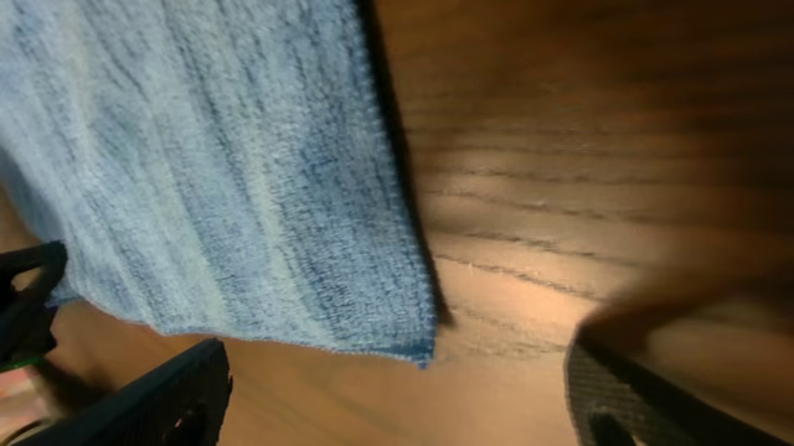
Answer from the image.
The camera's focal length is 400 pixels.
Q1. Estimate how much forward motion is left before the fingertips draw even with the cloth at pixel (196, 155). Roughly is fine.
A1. 3 in ahead.

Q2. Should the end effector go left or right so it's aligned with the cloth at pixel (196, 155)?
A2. Left, that's it.

